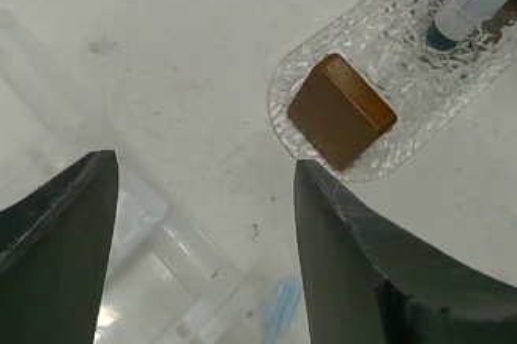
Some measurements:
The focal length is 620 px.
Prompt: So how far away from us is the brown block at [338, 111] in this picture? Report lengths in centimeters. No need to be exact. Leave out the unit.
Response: 39

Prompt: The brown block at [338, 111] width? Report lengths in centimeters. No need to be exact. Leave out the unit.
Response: 6

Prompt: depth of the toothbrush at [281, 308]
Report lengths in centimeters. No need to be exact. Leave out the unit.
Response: 35

